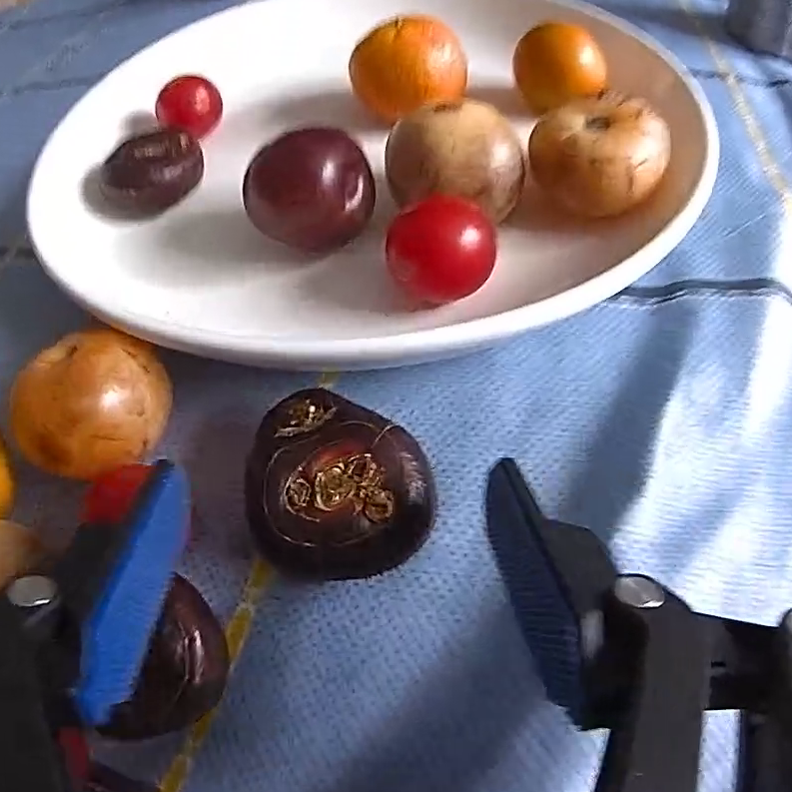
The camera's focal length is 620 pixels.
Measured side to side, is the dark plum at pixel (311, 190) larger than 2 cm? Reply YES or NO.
YES.
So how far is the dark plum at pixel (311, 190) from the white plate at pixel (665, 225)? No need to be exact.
Approximately 4 in.
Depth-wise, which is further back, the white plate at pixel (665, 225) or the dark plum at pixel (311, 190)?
The dark plum lies farther out.
